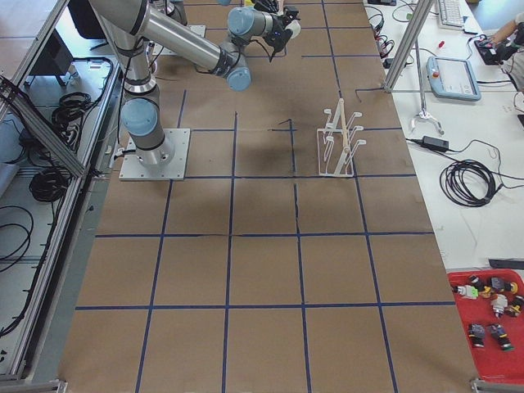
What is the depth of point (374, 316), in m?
0.926
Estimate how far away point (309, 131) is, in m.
1.292
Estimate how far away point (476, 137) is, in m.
1.360
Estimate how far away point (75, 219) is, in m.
1.976
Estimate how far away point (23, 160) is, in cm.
202.3
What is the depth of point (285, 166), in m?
1.201
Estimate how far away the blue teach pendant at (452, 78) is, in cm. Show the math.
Edge pixels: (428, 75), (477, 80)
Real size ≈ 23.9 cm
Apparent size = √((477 − 428)² + (80 − 75)²) = 49 px
Focal length ≈ 300 px
Depth = focal length × real size ÷ apparent size = 300 × 23.9 ÷ 49 = 146.3 cm
